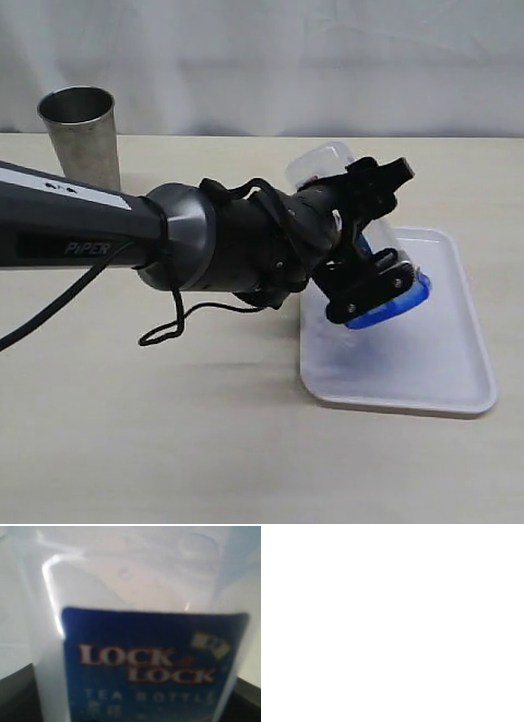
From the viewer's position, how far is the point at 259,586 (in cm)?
28.6
